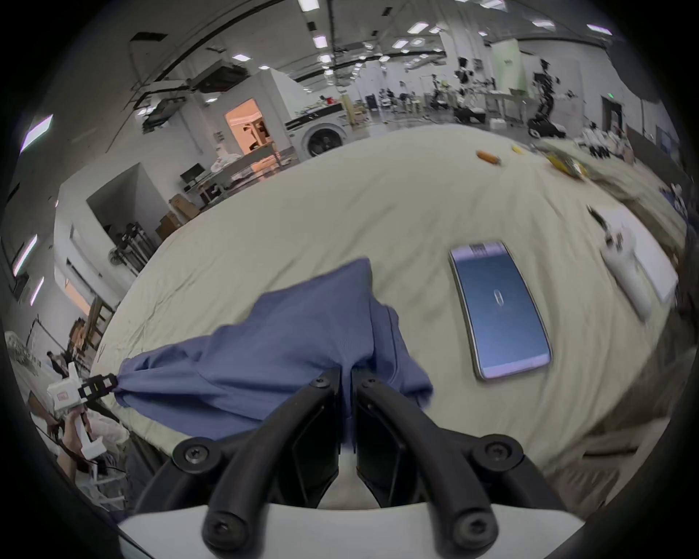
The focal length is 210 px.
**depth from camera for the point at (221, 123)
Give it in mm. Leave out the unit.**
4601

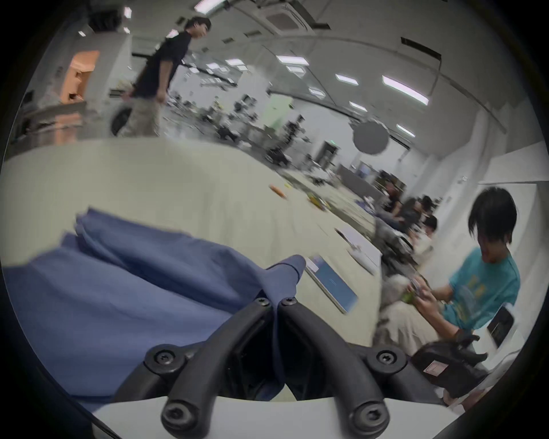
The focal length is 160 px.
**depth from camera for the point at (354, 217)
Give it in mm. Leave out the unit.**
1390

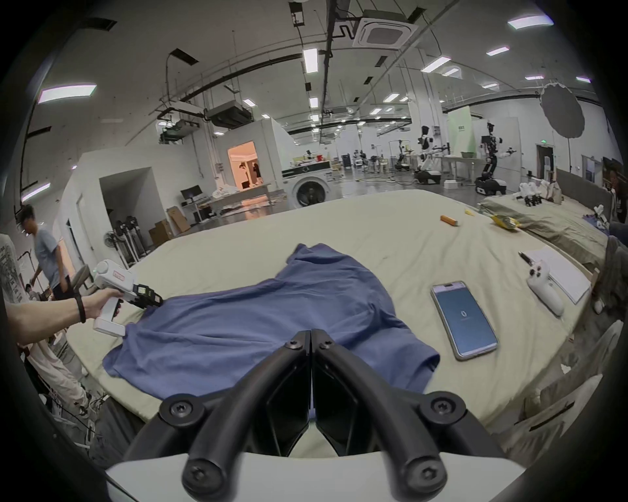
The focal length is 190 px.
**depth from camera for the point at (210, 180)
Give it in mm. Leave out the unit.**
5877

